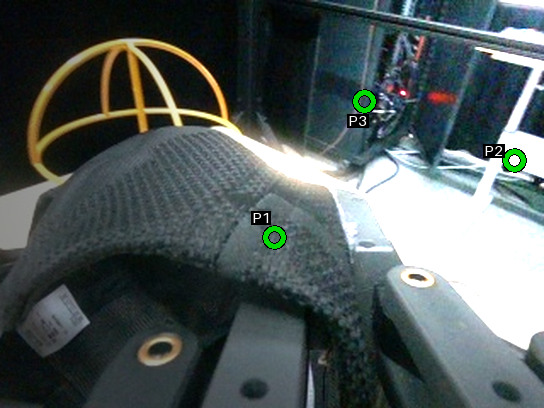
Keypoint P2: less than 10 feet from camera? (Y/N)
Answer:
Y.
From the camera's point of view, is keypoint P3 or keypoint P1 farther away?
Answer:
Keypoint P3.
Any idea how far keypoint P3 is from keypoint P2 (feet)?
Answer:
2.2 feet.
